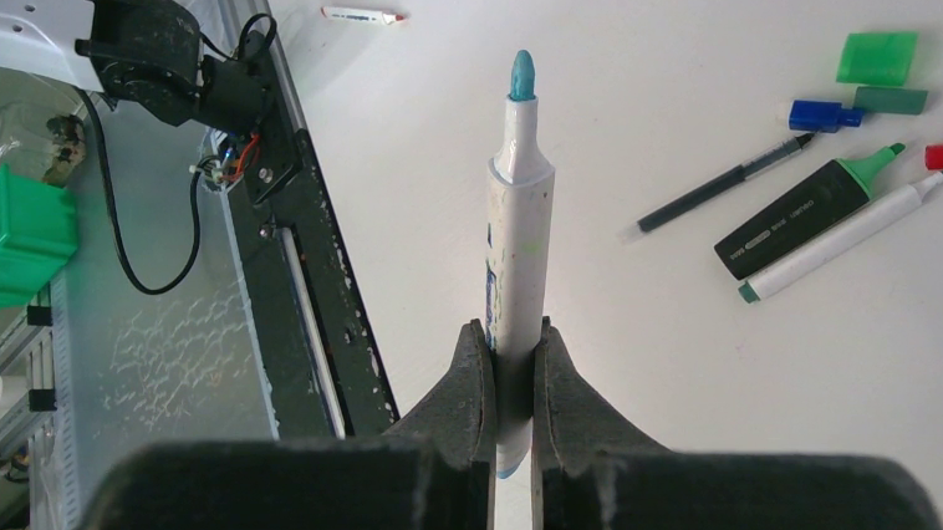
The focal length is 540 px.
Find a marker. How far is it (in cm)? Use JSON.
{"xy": [520, 168], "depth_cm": 9.7}
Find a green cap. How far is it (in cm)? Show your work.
Position in the image: (880, 51)
Edge pixels: (877, 32), (877, 85)
Size in pixels = 85 − 32 = 53 px
Physical size ≈ 2.7 cm
Distance from the camera = focal length × physical size / size in pixels = 540 × 2.7 / 53 = 27.5 cm
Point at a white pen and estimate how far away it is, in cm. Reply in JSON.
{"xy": [355, 14], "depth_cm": 49.4}
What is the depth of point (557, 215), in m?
0.355
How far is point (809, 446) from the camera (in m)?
0.262
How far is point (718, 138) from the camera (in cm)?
31.1
